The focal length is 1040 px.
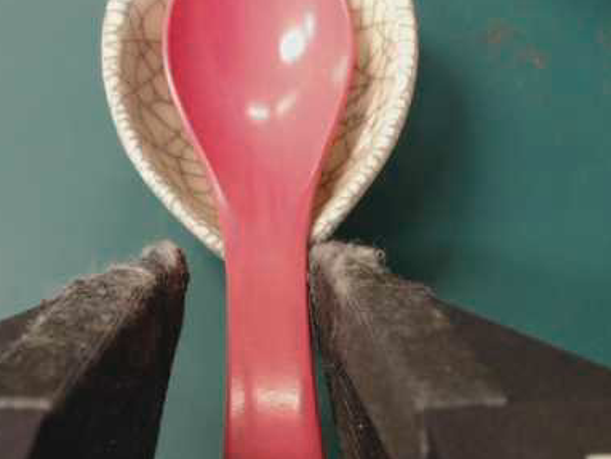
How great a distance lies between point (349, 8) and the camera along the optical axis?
21.6 cm

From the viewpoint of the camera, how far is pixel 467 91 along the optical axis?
23.3 cm

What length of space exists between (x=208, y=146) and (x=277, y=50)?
0.091 feet

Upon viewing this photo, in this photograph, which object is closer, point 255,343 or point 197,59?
point 255,343

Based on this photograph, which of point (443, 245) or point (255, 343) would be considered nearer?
point (255, 343)

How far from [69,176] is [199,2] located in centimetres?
4.6

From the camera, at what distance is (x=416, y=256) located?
20.8 cm

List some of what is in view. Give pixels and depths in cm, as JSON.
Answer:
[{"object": "spoon", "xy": [258, 111], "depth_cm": 20.2}]

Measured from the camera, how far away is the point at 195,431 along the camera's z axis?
18.9 centimetres

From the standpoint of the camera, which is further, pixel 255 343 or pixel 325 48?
pixel 325 48

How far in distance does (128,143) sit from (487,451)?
12.4 centimetres

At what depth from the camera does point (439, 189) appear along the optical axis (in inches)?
8.57

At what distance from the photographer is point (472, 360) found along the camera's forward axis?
103mm

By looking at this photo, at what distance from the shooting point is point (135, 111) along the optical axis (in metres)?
0.201

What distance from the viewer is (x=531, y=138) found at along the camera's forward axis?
0.226 m

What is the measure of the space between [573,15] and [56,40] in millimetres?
121

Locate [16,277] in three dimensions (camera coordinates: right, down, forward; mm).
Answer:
(-58, 10, 205)

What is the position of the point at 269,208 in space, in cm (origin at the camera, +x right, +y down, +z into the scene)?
(-0.7, -0.4, 18.8)
